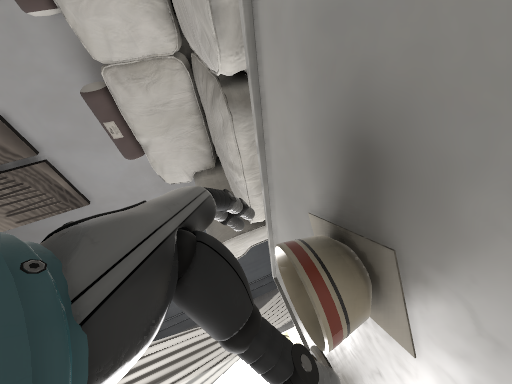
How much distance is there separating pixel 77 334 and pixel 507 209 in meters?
0.137

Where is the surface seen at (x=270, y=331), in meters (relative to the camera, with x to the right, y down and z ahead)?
(0.007, 0.065, 0.095)

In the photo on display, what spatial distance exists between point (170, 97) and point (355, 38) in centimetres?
110.0

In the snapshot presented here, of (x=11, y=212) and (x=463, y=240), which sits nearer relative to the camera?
(x=463, y=240)

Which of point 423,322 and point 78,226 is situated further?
point 423,322

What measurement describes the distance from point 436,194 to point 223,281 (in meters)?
0.107

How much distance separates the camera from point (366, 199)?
0.477 feet

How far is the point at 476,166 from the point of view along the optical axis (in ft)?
0.261

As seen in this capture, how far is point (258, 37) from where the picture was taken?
0.730 ft

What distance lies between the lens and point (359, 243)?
169 mm

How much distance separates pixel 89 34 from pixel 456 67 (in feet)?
4.005

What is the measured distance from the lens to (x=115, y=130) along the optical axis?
43.63 inches

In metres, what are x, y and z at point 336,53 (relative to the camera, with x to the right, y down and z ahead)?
(0.050, -0.087, 0.127)

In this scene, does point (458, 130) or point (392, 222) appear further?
point (392, 222)

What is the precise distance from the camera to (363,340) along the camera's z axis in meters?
0.226

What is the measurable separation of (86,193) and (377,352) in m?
1.926

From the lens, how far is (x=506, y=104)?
0.067 meters

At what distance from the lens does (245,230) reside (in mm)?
1038

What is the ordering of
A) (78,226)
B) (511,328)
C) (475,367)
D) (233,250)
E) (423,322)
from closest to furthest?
(78,226), (511,328), (475,367), (423,322), (233,250)

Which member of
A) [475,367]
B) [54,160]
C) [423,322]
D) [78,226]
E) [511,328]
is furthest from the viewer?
[54,160]

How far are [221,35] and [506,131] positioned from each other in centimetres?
54.4

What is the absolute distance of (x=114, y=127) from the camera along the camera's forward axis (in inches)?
43.19

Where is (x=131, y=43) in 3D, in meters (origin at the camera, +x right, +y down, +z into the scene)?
(-0.534, -0.636, 0.871)
